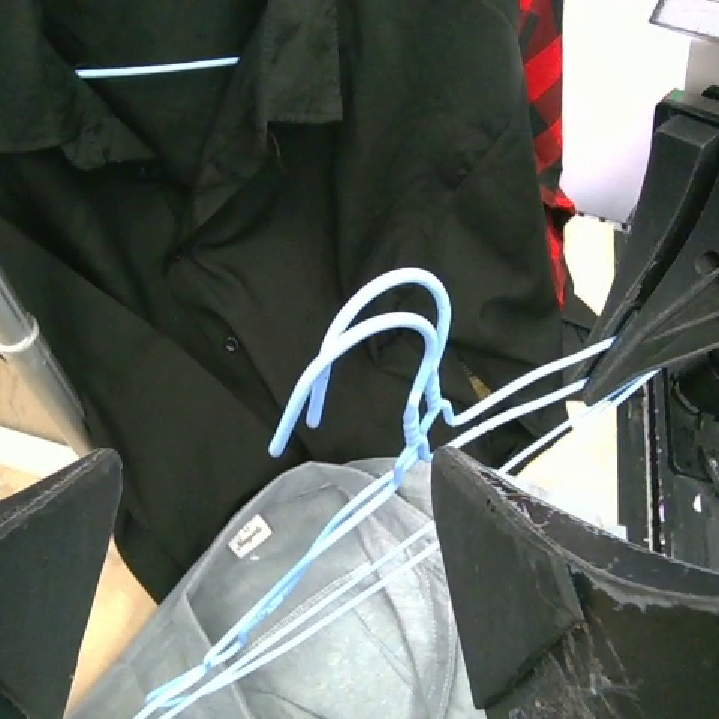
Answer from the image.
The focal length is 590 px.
- left/right shift for the black shirt at (184,223) (millimetres; count right as positive): -78
- the black shirt at (184,223) along-axis distance ahead of gripper (millimetres): 276
